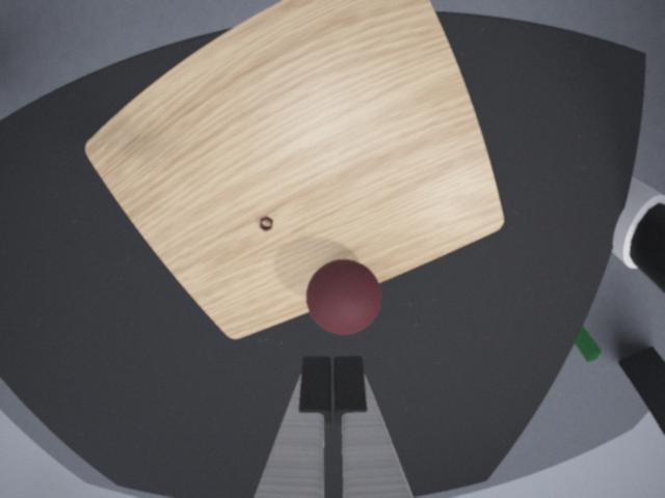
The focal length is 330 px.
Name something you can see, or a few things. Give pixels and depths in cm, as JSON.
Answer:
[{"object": "nut", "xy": [266, 227], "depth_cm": 24.6}, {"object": "ball", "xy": [343, 297], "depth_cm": 22.1}]

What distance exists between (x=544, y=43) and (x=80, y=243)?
0.422 metres

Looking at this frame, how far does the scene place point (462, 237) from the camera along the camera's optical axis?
0.259m

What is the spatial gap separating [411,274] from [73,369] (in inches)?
18.00

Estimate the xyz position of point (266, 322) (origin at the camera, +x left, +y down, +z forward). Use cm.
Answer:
(6.0, 6.7, 29.7)

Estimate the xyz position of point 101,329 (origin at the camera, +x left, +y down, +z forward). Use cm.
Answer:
(25.8, 9.0, 30.4)

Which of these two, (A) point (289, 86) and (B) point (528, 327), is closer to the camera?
(A) point (289, 86)

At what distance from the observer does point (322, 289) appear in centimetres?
22.6

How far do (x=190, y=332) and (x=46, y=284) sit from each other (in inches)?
7.17

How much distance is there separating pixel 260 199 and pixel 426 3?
0.590 ft

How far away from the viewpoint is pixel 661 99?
3.200 feet

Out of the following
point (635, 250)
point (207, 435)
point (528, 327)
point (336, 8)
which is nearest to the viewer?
point (336, 8)

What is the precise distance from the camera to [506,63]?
0.189 meters

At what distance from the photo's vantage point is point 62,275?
26.6 cm

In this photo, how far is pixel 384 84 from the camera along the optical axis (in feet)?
0.651

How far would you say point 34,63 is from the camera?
2.767ft

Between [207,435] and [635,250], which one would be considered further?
[207,435]

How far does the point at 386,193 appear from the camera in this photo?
0.781 ft
